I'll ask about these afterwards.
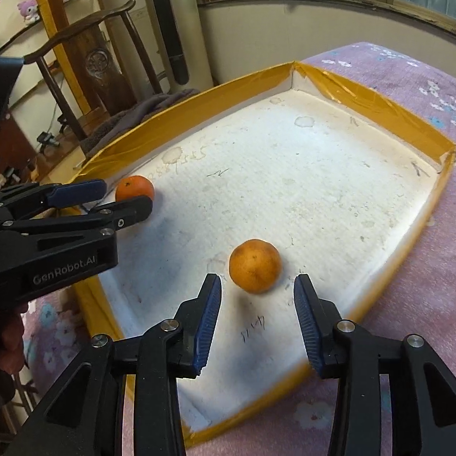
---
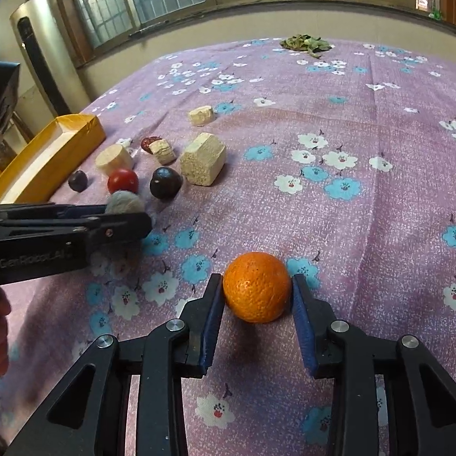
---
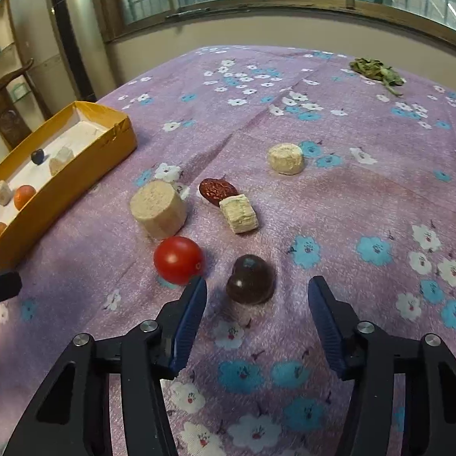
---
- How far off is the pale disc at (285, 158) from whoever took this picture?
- Looking through the camera, the pale disc at (285, 158) is about 18.6 centimetres away.
